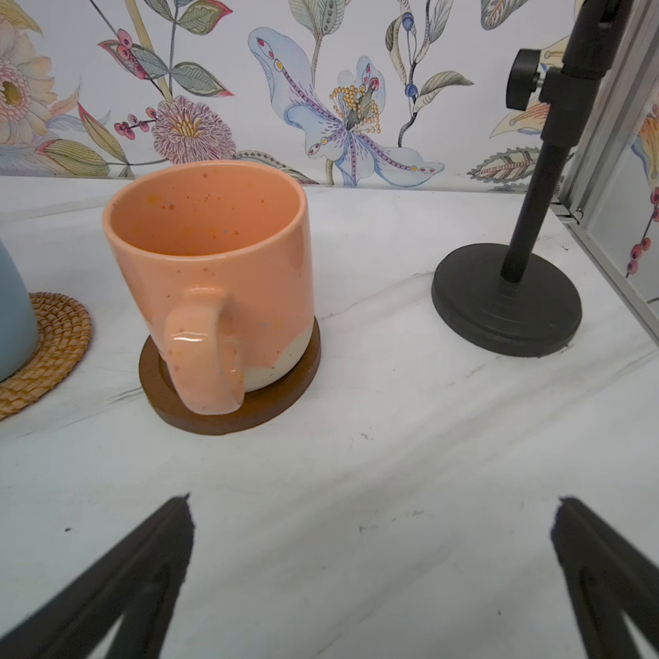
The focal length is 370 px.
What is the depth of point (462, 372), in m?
0.24
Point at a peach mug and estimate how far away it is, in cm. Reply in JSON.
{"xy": [206, 229], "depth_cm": 21.7}
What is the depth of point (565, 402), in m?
0.23
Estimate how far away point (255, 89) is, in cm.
39.3
